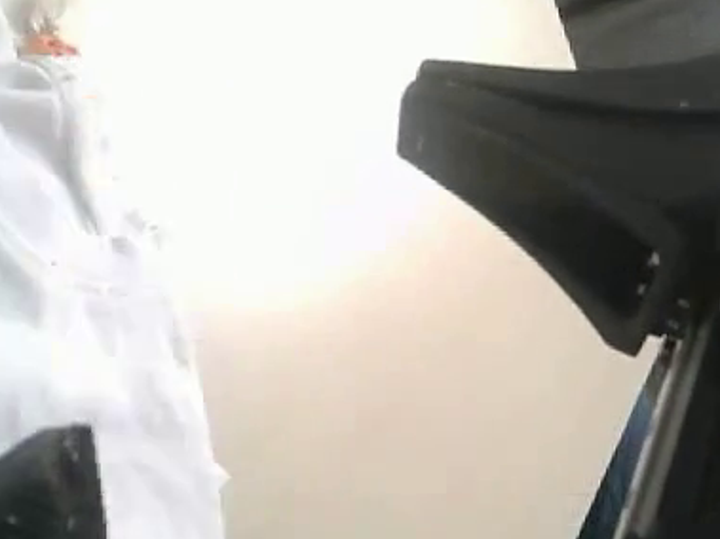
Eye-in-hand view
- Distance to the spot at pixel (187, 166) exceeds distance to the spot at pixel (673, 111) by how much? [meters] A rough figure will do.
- 0.19 m.
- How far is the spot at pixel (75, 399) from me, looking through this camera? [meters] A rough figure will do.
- 0.28 m.
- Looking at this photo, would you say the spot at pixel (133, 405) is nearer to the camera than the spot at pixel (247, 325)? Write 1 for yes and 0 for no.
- 1
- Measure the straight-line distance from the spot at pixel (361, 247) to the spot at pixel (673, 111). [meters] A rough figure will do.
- 0.28 m.
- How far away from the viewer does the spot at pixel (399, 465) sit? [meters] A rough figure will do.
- 0.43 m.
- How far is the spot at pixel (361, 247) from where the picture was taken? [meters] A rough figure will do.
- 0.44 m.
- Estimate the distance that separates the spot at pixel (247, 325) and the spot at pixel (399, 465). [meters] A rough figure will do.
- 0.11 m.
